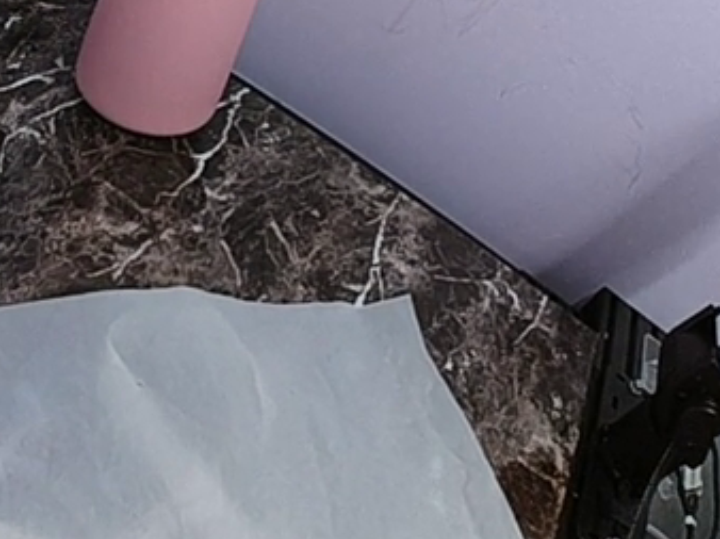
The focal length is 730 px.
the depth at point 271,250? (Unit: cm) Number only.
Answer: 54.5
Point 312,356 or point 542,126: which one is farther away from the camera?
Answer: point 542,126
Camera-wise, point 24,452 or point 246,437, which is closer?
Answer: point 24,452
Can you see whether point 186,508 or point 43,260 is farther from the camera?
Answer: point 43,260
Could you work out the distance between point 271,250 and point 24,452? (Unit: cm) Number only.
Answer: 24.9
